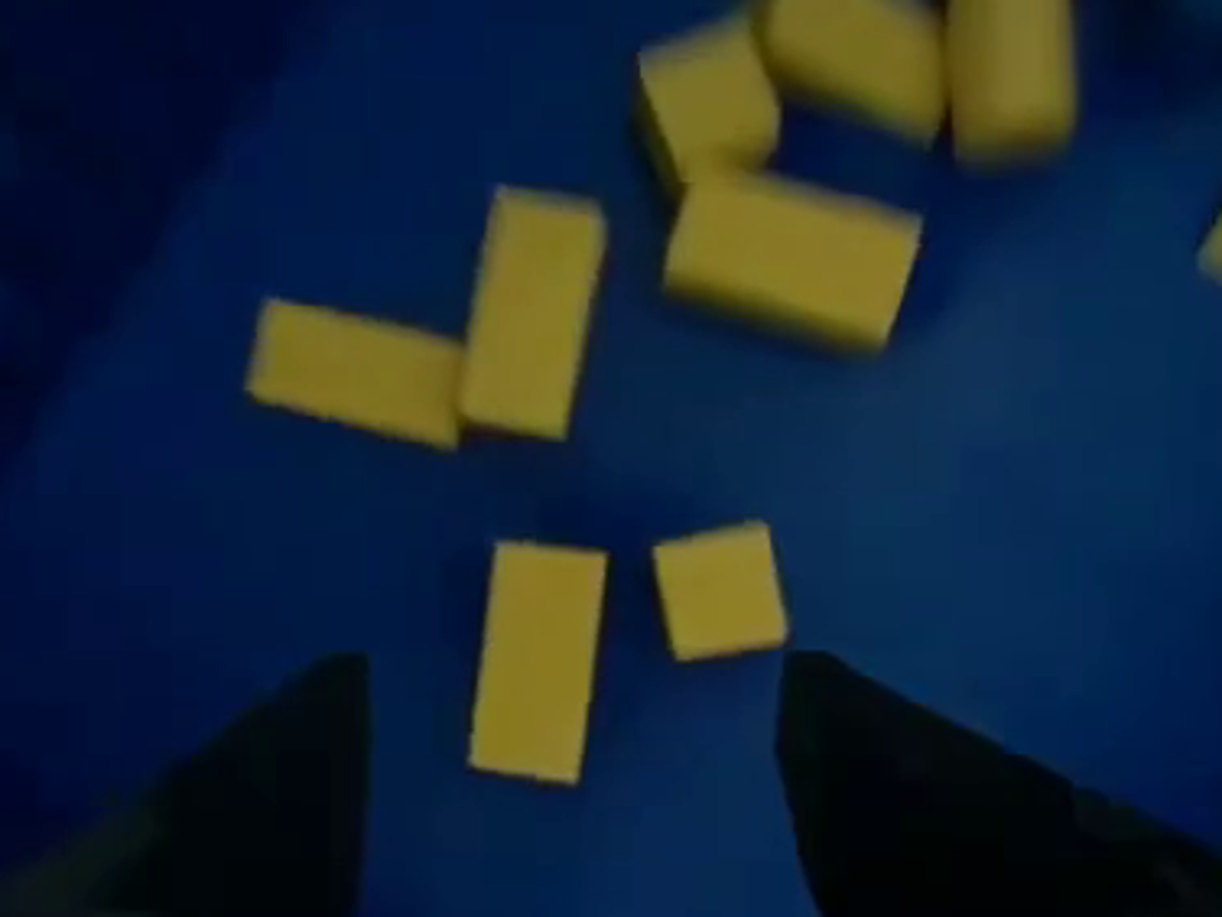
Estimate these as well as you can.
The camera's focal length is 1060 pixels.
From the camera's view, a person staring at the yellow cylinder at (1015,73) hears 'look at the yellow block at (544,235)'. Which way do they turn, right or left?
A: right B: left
B
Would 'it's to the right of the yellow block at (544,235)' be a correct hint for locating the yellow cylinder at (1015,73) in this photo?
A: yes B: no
A
